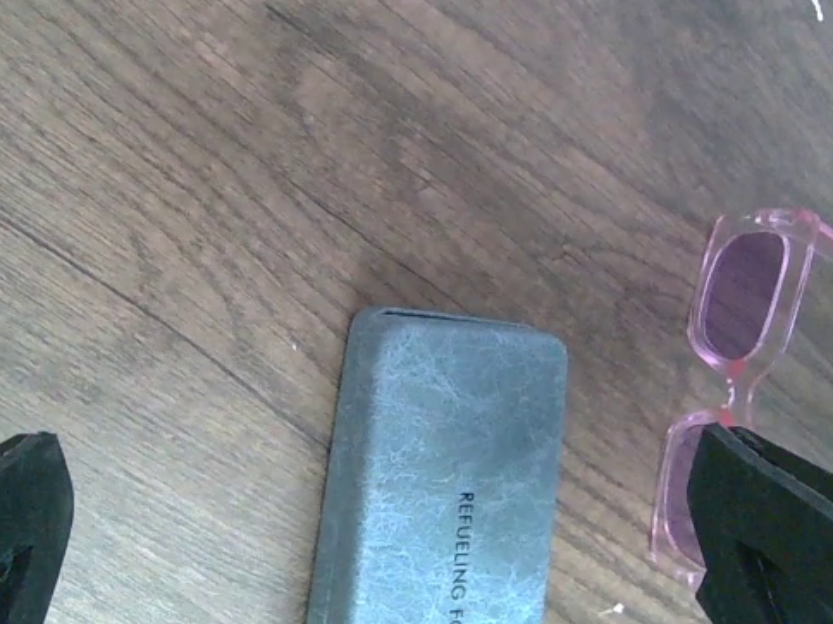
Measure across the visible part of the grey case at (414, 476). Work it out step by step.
Real size ~ 7.0 cm
Opposite edges: (328, 466), (554, 493)
Size in the image = sqrt((554 - 328)**2 + (493 - 466)**2) = 228 px
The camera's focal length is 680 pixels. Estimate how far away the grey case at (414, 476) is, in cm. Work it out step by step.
Depth = focal length * real size / size in the image = 680 * 7.0 / 228 = 20.9 cm
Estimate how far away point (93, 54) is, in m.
0.19
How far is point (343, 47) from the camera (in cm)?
22.1
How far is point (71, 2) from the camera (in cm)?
19.1
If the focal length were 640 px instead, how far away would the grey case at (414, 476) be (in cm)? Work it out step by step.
Depth = focal length * real size / size in the image = 640 * 7.0 / 228 = 19.6 cm
